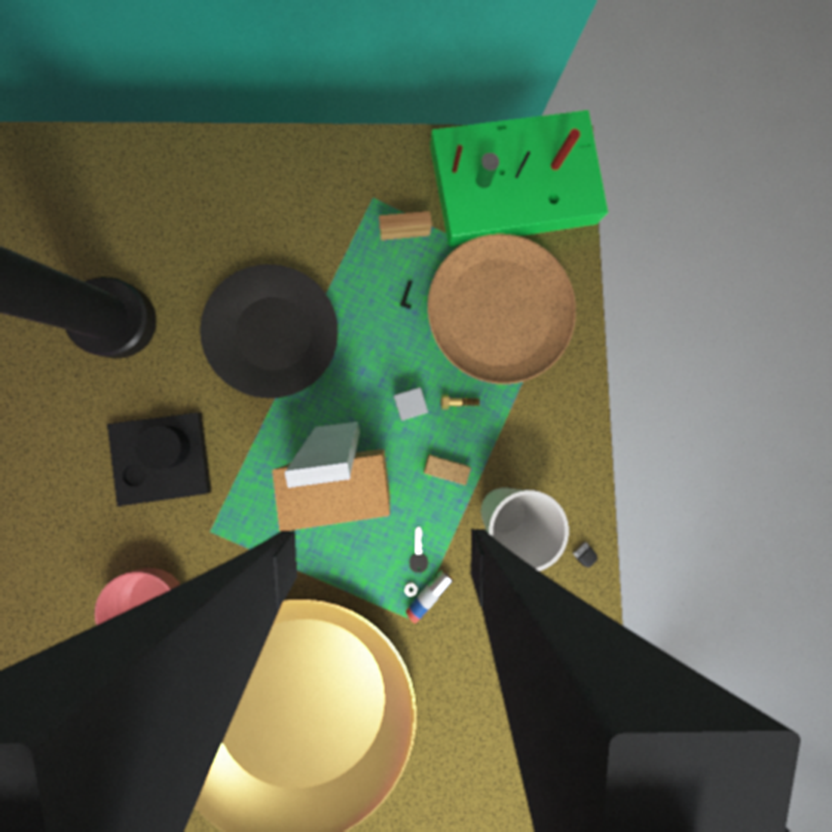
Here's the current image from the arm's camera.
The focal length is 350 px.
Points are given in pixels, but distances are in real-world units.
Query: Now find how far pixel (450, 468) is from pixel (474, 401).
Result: 9 cm
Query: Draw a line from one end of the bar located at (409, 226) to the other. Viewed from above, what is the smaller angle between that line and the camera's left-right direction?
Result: 7°
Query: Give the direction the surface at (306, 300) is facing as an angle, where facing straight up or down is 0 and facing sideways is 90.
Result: 21°
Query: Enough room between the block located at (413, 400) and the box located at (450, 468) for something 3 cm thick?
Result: yep
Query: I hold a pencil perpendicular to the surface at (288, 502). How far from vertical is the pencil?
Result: 0°
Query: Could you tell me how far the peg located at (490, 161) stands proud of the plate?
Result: 3 cm
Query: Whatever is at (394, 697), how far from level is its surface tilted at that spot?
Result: 31°
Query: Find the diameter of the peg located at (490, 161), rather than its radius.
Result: 2 cm
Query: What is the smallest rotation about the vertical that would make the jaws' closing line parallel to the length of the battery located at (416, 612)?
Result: 47°
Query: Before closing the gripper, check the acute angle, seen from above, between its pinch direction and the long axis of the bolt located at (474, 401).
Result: 0°
